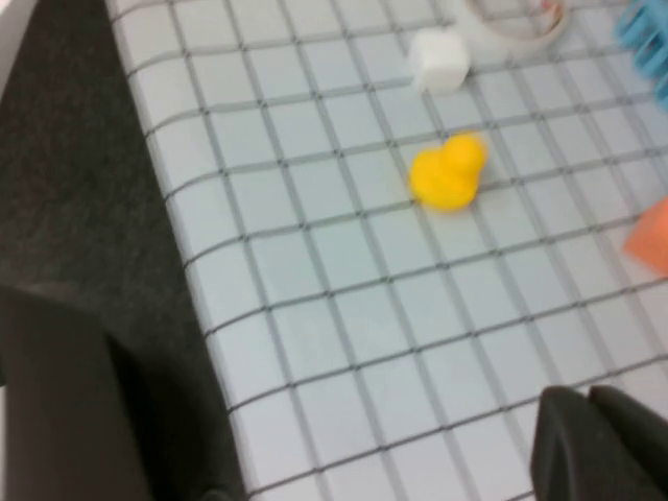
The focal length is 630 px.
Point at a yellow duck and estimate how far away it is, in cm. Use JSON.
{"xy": [444, 176], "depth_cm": 41.5}
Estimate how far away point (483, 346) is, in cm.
40.0
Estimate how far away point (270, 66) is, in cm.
44.5
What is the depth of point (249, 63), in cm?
44.3
